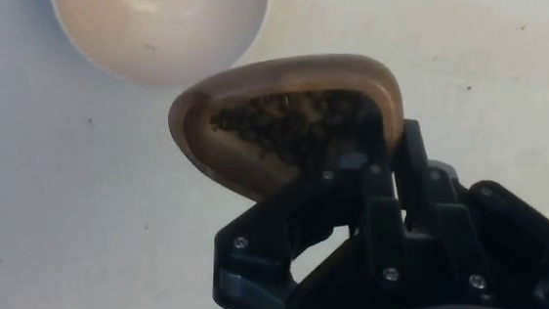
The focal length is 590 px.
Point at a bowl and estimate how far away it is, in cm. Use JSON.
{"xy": [159, 27], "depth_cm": 38.7}
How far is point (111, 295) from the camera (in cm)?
54.2
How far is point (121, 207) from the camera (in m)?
0.483
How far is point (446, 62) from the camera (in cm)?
47.8
